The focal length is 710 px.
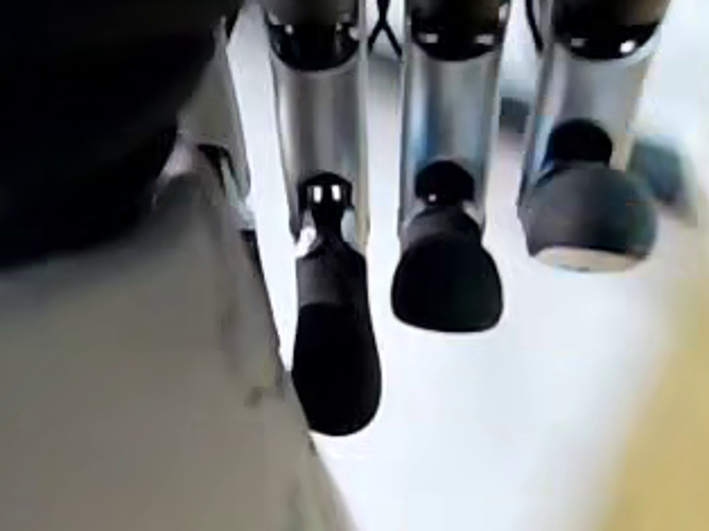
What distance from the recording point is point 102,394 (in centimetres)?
10.1

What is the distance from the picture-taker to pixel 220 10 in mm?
68

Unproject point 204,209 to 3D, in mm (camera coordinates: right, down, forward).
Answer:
(-20, -7, 96)

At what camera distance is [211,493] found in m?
0.12

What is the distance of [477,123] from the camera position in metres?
0.14

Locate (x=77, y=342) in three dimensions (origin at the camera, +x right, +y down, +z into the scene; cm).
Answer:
(-4.0, 1.1, 9.8)

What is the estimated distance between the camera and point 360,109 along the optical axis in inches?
5.28

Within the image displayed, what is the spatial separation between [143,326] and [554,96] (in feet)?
0.25

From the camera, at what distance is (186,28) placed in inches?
2.66

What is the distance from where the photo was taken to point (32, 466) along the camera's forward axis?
0.324 ft

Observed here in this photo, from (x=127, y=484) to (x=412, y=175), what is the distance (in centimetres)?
7.8

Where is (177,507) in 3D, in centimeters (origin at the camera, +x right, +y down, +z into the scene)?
(-2.9, 4.0, 11.1)

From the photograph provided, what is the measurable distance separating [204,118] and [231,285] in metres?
0.03

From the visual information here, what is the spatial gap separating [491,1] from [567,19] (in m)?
0.01

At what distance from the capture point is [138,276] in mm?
96

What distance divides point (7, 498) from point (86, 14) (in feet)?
0.24

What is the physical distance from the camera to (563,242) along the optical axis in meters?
0.12
